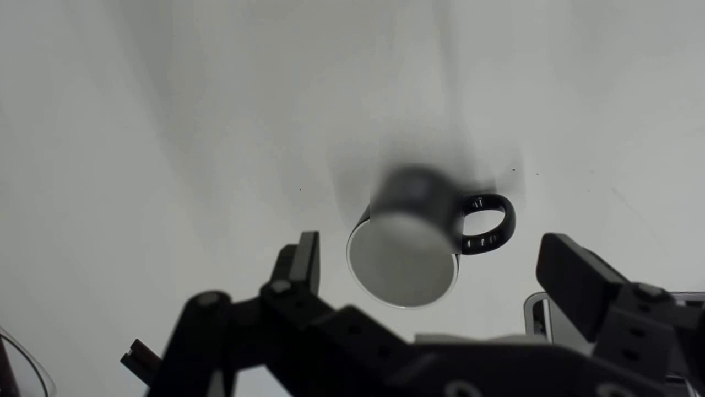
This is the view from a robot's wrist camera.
- Less than 0.7 m from the camera: is that where the cup located at column 401, row 267 is? Answer in JSON.
- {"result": true}
- What distance is there between point column 358, row 353 and the cup located at column 401, row 267? In m, please. Answer in JSON.
- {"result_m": 0.23}
- Tell me how far into the scene point column 174, row 56 sits, measured from the camera. In m, please. Answer in JSON.
- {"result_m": 0.39}
- i need the depth for point column 520, row 240
In m, please. Answer in JSON.
- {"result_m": 0.37}
